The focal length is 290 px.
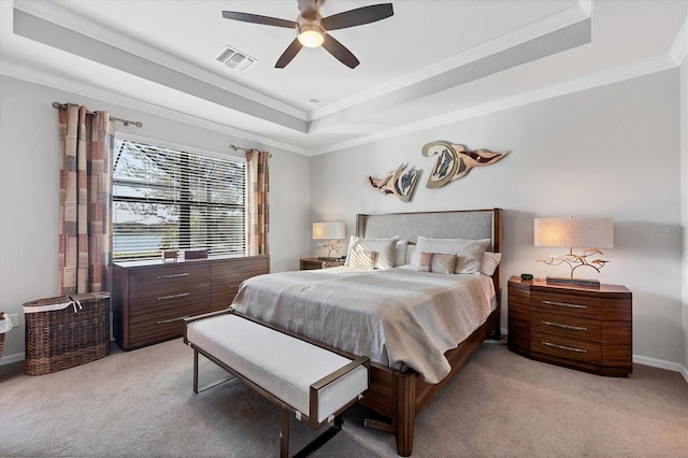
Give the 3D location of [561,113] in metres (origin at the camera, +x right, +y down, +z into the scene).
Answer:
(2.28, -1.21, 3.06)

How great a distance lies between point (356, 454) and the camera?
1.59 m

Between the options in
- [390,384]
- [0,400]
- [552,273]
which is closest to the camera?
[390,384]

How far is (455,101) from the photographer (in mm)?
3375

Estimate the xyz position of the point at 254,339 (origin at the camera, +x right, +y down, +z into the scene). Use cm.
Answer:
(-60, 74, 197)

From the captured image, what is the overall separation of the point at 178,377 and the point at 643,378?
3816 millimetres

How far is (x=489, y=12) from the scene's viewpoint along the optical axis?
2355mm

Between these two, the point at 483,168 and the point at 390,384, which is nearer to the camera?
the point at 390,384

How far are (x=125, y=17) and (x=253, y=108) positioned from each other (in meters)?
1.53

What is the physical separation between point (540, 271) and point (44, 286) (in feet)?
16.6

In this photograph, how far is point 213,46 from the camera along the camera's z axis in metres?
2.82

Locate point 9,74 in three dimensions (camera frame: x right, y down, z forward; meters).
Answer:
(-3.08, -1.42, 2.69)

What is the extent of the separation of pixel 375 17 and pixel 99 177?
311cm

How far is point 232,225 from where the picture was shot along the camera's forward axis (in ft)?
14.8

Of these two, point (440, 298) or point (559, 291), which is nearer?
point (440, 298)

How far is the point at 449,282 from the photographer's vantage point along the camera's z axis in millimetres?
2559

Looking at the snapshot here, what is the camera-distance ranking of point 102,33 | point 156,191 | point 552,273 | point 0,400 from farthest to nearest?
point 156,191 > point 552,273 > point 102,33 > point 0,400

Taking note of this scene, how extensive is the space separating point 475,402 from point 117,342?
353cm

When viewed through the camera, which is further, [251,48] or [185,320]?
[251,48]

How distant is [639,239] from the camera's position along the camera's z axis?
2680 millimetres

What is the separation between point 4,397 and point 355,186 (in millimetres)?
4277

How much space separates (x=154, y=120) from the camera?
3.61 meters

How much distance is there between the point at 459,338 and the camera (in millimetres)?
2191
